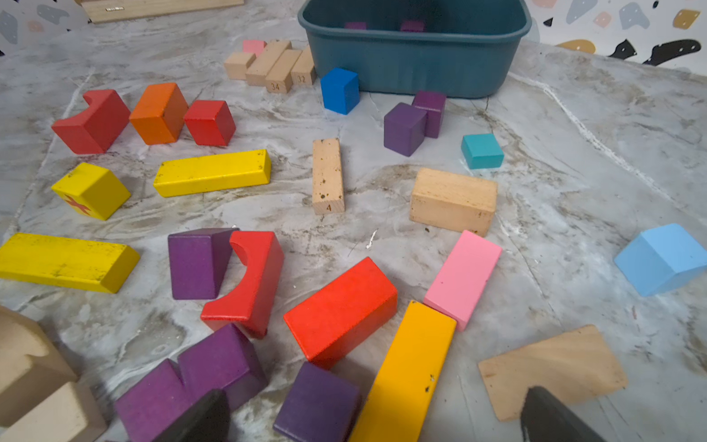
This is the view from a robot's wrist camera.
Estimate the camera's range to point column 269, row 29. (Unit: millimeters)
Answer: Close to 489 millimeters.
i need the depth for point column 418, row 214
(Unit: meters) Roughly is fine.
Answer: About 0.23 meters from the camera.
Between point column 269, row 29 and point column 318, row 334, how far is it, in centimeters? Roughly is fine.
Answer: Close to 48 centimeters.
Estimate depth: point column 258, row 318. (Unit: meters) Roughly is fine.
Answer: Point column 258, row 318 sits about 0.18 meters away.
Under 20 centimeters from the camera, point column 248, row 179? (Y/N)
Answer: N
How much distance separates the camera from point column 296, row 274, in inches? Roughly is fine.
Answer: Its depth is about 9 inches.
